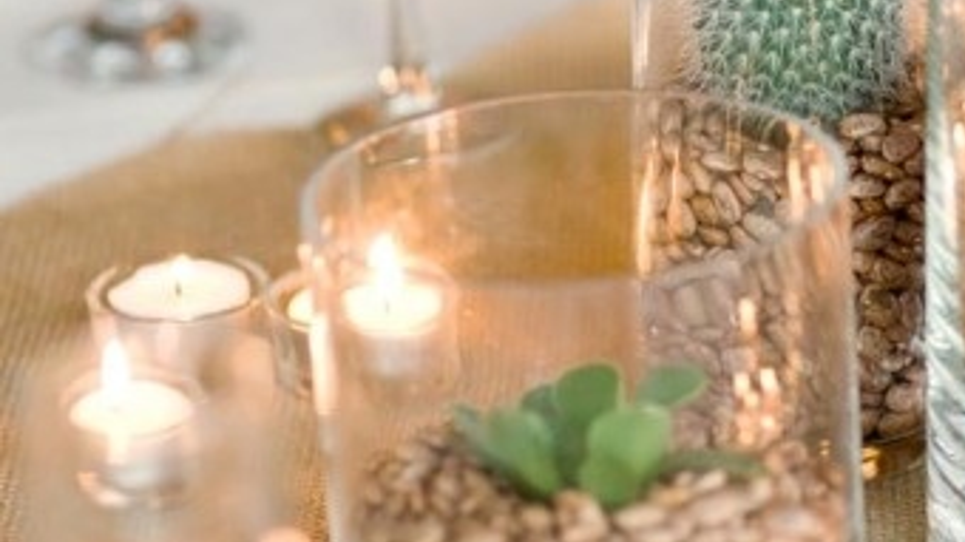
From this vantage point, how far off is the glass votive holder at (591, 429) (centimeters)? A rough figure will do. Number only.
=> 106
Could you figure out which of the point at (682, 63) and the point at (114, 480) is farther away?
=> point at (682, 63)
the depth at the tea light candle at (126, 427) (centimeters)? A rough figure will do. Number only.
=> 100
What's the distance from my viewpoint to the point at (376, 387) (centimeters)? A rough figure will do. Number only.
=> 109
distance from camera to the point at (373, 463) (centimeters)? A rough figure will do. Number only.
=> 109
